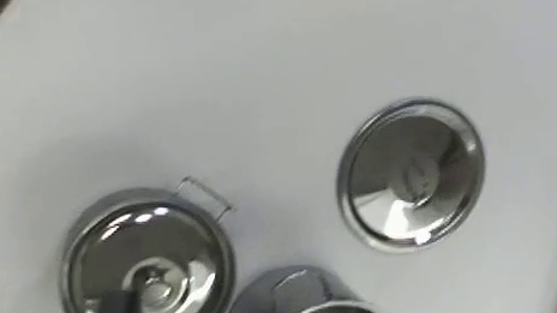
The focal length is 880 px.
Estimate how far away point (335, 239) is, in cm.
54.5
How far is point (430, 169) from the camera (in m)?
0.536
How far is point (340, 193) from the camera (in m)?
0.534
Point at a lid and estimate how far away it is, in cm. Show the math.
Position in the image: (412, 164)
Edges: (356, 230), (467, 119)
Size in the image = √((467 − 356)² + (230 − 119)²) = 157 px
Physical size ≈ 9.5 cm
Depth = focal length × physical size ÷ size in the image = 880 × 9.5 ÷ 157 = 53.2 cm
